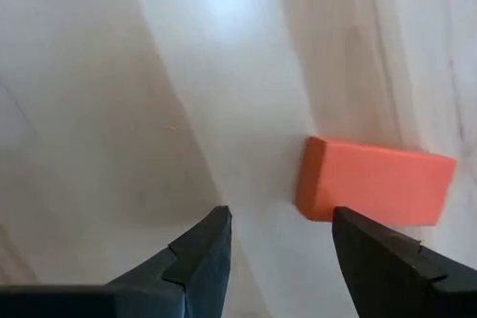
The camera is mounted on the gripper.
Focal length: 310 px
how much do we translate the arm in the plane perpendicular to the gripper's axis to target the orange block
Roughly is fine.
Right 39 mm, up 9 mm
Tell me the along-axis distance from the gripper's tips to the orange block. Roughly is fine.
14 mm
